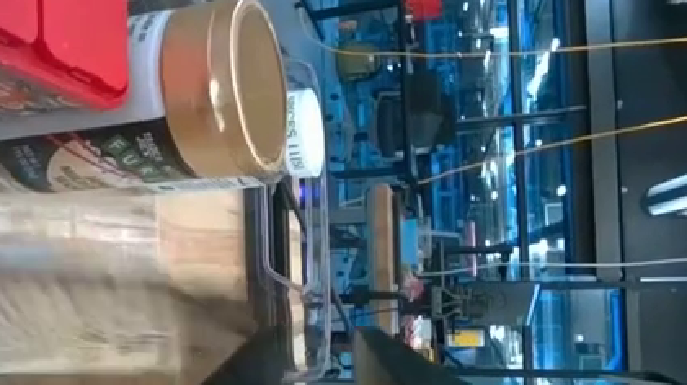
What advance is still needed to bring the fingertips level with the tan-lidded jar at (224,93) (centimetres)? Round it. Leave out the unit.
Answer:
7
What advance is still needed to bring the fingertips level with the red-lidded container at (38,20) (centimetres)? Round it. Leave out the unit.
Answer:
3
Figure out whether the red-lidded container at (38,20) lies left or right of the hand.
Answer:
left
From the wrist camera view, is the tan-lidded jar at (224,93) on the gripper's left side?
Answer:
yes
